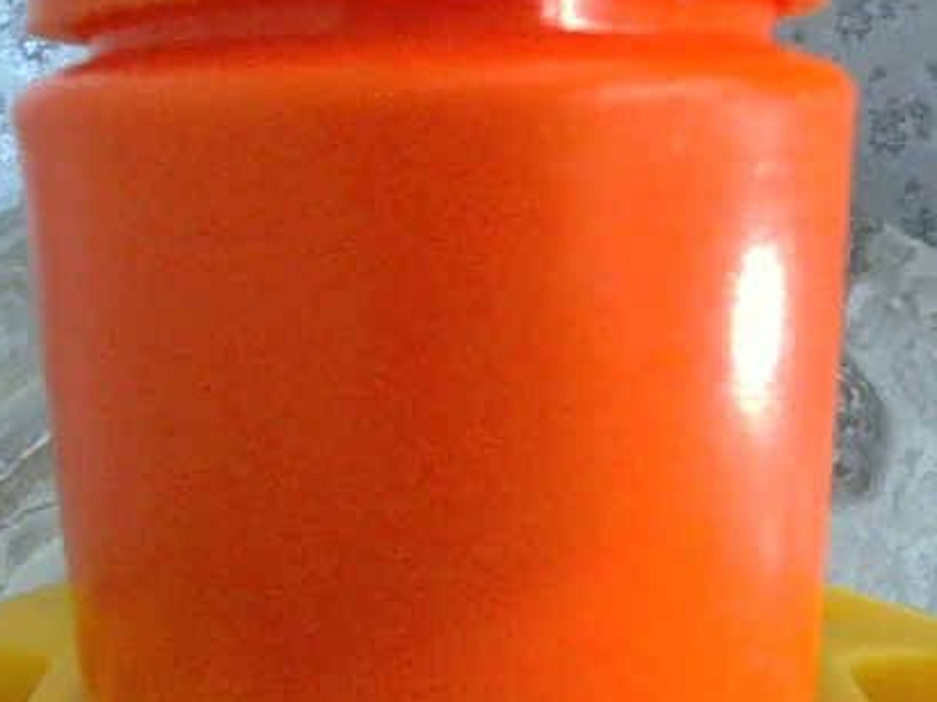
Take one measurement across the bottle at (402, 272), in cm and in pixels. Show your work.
Real size ≈ 5.0 cm
Edge pixels: (35, 272), (846, 272)
Size in pixels = 846 - 35 = 811 px
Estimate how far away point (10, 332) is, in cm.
42.8
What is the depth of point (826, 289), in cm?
5.4
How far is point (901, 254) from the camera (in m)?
0.573
